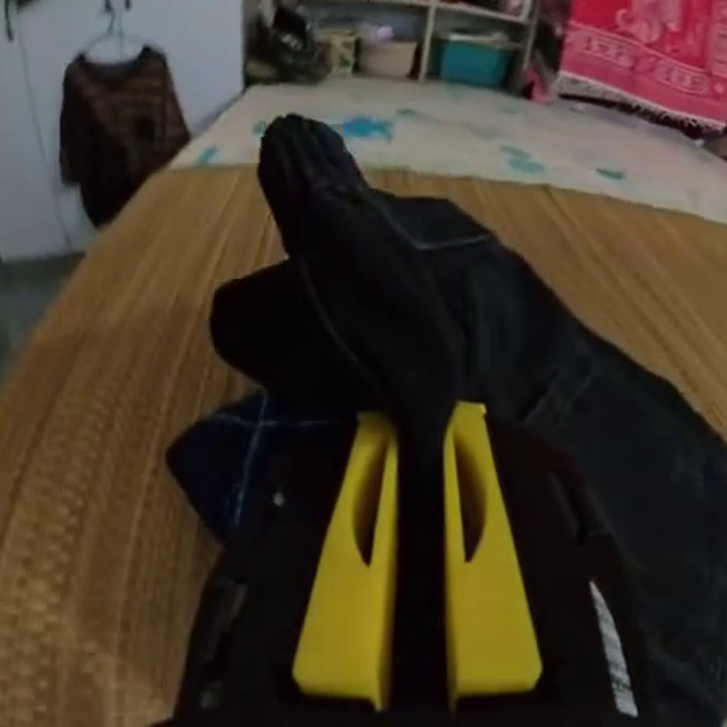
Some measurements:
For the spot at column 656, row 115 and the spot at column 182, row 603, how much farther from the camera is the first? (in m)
1.407
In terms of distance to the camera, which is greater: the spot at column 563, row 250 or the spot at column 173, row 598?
spot at column 563, row 250
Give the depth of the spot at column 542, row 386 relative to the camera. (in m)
0.320
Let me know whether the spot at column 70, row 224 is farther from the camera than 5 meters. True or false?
false
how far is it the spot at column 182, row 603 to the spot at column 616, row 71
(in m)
2.295
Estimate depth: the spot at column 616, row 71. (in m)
1.586
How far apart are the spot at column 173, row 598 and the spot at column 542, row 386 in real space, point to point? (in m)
0.296
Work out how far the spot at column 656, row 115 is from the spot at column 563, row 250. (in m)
1.719
